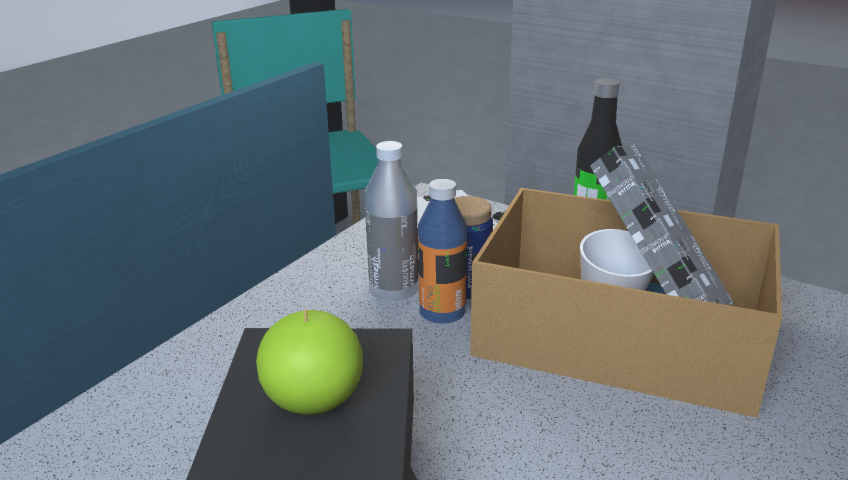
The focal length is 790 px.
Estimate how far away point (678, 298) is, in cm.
75.7
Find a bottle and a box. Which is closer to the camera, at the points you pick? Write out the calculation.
Bottle: pixel (391, 227), depth ≈ 93.2 cm
Box: pixel (657, 226), depth ≈ 81.3 cm
Depths: 81.3 < 93.2
Answer: box
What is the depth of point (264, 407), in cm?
63.5
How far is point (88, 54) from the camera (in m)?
5.25
